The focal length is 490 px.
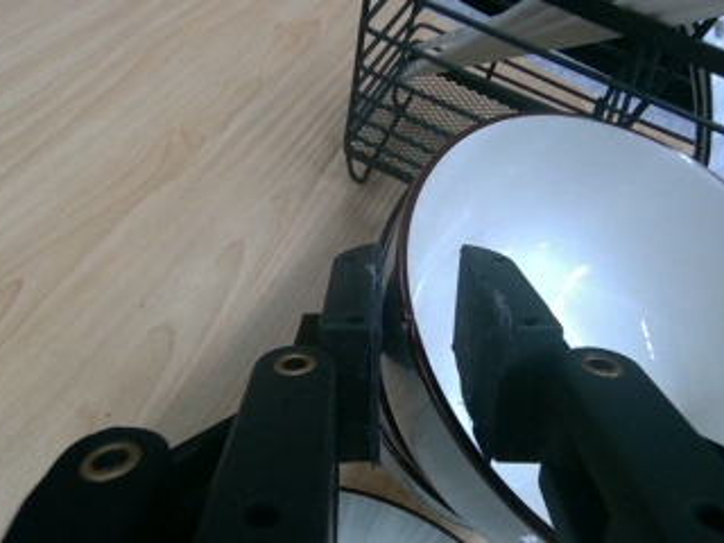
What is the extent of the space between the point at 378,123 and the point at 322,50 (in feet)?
0.26

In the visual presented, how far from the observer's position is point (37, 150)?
0.795 ft

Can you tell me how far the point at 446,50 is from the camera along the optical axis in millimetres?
201

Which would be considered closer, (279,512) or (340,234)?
(279,512)

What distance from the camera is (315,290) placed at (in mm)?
225

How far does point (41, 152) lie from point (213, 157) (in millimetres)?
81

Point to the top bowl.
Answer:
(627,261)

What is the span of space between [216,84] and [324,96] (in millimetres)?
61

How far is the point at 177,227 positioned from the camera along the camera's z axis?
232mm

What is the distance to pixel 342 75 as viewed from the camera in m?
0.30

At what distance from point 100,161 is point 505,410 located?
238 mm

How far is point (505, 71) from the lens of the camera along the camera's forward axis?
1.029ft

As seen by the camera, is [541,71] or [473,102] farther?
[541,71]

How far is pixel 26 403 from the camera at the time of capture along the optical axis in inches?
7.38

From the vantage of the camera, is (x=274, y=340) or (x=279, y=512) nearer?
(x=279, y=512)

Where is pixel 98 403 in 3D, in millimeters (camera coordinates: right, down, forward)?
(-101, 51, 191)

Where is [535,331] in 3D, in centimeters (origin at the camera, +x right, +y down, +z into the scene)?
(2.6, 0.9, 7.4)

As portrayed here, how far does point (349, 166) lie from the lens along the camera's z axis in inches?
9.90
